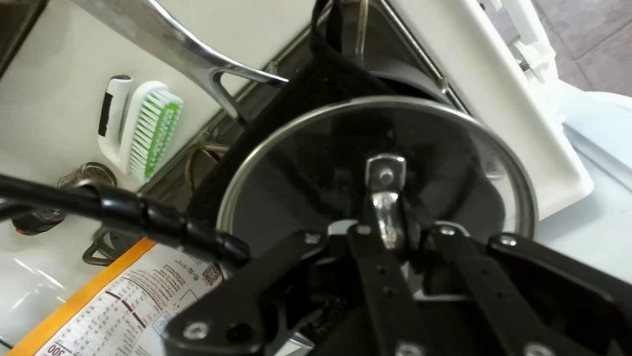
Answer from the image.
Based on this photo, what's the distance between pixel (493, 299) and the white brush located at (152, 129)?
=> Straight line: 323 mm.
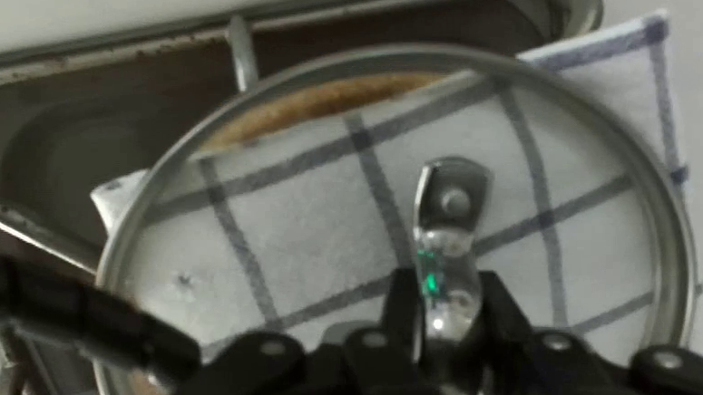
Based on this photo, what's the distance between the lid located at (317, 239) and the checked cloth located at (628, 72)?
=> Straight line: 85 mm.
